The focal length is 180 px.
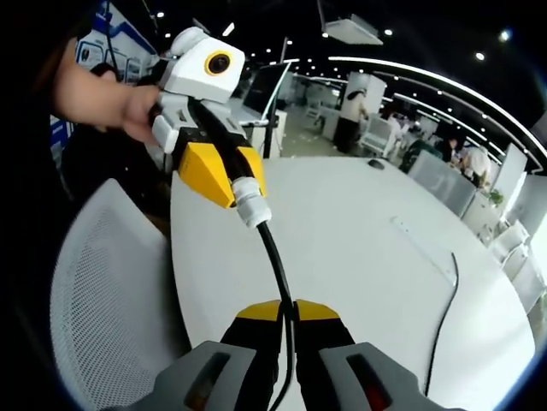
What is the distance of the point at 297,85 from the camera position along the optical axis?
436.4 cm

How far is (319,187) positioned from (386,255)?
301mm

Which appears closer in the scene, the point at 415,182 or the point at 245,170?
the point at 245,170

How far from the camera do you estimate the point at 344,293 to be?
0.941ft

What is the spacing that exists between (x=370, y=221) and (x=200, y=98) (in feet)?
1.601

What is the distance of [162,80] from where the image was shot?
0.116m

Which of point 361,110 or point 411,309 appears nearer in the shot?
point 411,309

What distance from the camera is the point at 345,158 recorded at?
87.0 centimetres

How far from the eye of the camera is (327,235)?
40.0cm

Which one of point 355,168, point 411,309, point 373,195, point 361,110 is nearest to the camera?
point 411,309

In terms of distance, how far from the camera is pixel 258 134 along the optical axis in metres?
1.930

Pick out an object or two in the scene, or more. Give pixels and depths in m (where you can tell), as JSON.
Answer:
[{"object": "gland", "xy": [250, 202], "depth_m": 0.108}, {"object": "white mesh chair", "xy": [103, 299]}, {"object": "cable", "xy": [274, 256]}]

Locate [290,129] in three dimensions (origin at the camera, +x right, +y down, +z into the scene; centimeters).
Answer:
(20.7, -196.9, 399.3)

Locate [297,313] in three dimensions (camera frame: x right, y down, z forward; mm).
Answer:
(8, 53, 84)

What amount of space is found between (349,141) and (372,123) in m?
0.821

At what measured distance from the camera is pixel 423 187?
32.65 inches

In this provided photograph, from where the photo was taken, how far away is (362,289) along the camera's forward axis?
29.4 centimetres

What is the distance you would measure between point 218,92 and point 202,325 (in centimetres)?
29.9
